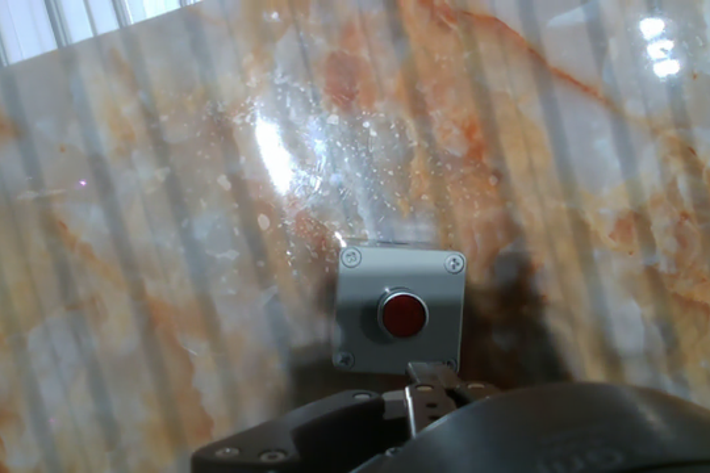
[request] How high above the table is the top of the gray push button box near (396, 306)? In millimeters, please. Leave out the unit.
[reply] 95
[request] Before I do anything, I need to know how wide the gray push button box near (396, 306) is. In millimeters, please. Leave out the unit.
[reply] 73
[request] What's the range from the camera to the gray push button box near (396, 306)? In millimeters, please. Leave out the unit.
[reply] 335
